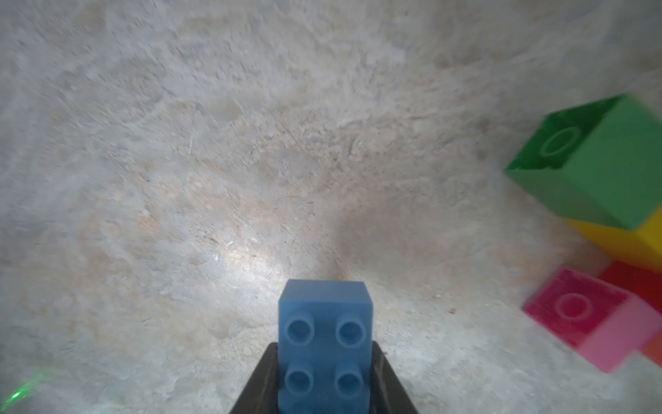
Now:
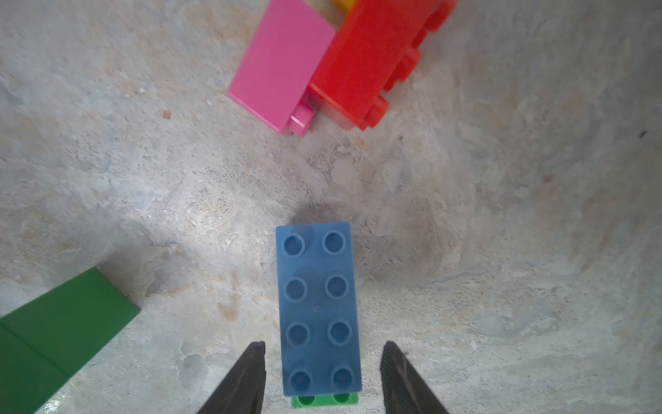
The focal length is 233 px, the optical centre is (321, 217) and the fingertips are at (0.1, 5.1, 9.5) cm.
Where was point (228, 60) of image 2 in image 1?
[508, 279]
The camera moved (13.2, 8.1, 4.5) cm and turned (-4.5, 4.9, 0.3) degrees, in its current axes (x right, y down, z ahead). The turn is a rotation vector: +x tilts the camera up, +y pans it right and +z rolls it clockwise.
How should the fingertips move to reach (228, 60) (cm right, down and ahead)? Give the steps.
Same point in image 1: (508, 279)
Lens distortion: small
With the camera's turn undone = (508, 279) rotated by (4.5, -4.9, -0.3) degrees = (475, 256)
Shift in x = 475 - 228 = 247 px
Pixels from centre = 475 - 321 = 154 px
Depth = (focal length * move right - pixels from centre * move ahead) / shift = (233 * 13.2 - 154 * 4.5) / 247 = (3075.6 - 693) / 247 = 2382.6 / 247 = 9.6 cm
Right of the camera: about -3.9 cm
Down from the camera: about -6.0 cm
Offset = (right, down, depth) - fingertips = (-3.9, -6.0, 9.6) - (0.1, 5.1, 9.5) = (-4.0, -11.1, 0.1) cm
Between the fingers? no
